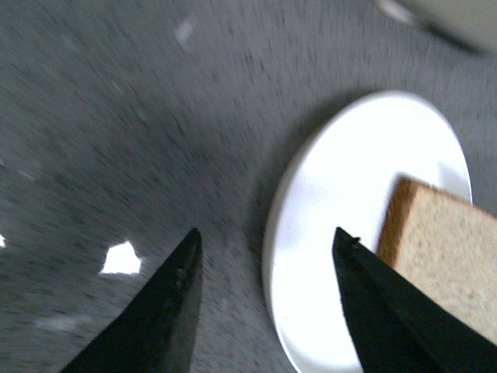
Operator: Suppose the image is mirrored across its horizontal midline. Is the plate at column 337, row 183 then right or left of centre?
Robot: right
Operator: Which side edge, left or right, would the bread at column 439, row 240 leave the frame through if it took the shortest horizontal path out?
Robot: right
